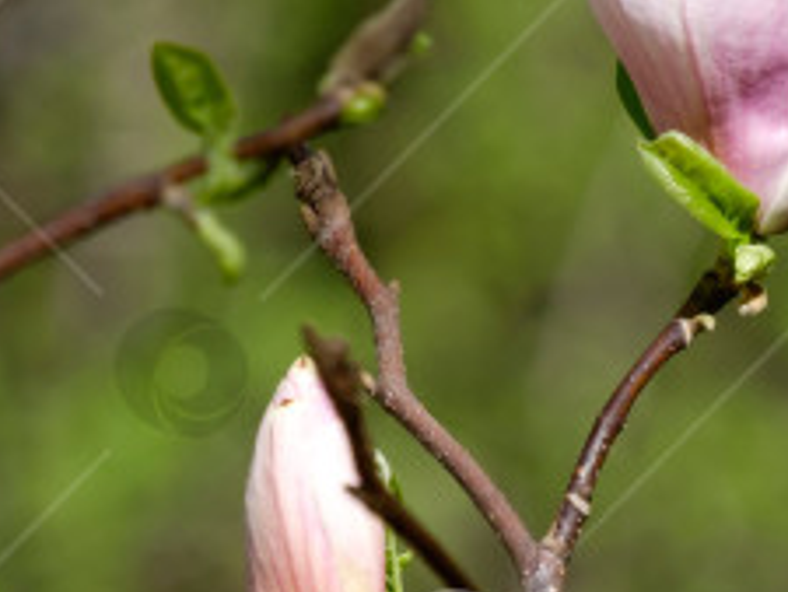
What's the 3D distance point x=726, y=71 to the brown branch at x=390, y=352, in m? A rough figure will do.
0.06 metres or so.

If you stretched a string from point x=761, y=208 straight to point x=786, y=19, how long would it be, in m? A rough figure will do.
The distance is about 0.03 metres.

I want to know how far the brown branch at x=390, y=352 is from the camera. (in m) A rough figure will do.
0.54 metres.

Can you tell how far point x=786, y=19 is from the camera, in m? A rough figure will do.
It's 0.56 metres away.

Quick sanity check: point x=726, y=71 more than 1 metre out from the camera? (yes/no)
no

